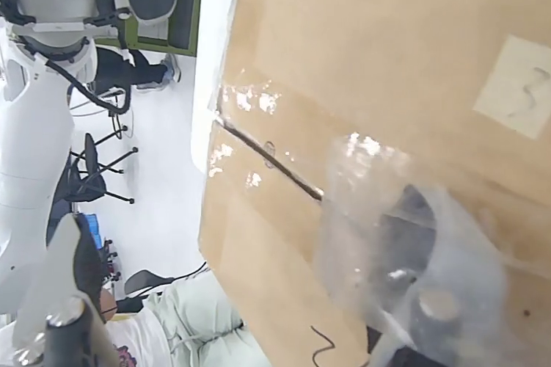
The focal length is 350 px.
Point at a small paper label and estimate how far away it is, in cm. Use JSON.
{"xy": [531, 77], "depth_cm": 8.0}
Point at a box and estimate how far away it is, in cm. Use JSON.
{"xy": [531, 20], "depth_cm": 7.8}
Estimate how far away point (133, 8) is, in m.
0.260
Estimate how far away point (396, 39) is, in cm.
11.0
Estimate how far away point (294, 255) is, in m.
0.178
